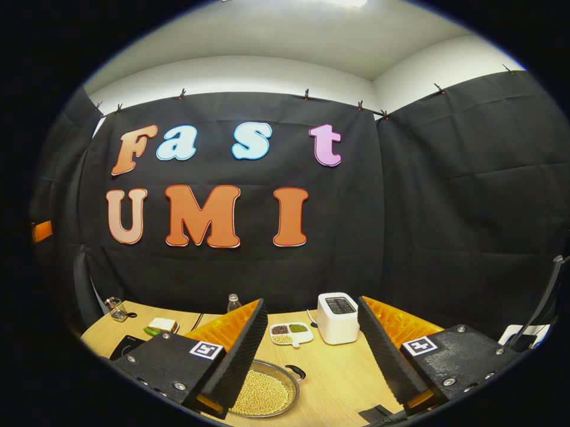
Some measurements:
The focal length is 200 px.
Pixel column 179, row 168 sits 0.78 meters from the camera.
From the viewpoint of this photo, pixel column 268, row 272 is 0.85 meters away.
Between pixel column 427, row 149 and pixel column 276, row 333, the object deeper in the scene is pixel column 427, row 149.
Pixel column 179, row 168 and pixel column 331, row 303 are 0.90 meters apart.
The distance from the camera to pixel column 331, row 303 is 0.56 meters.
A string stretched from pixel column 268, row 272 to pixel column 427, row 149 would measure 1.04 meters.
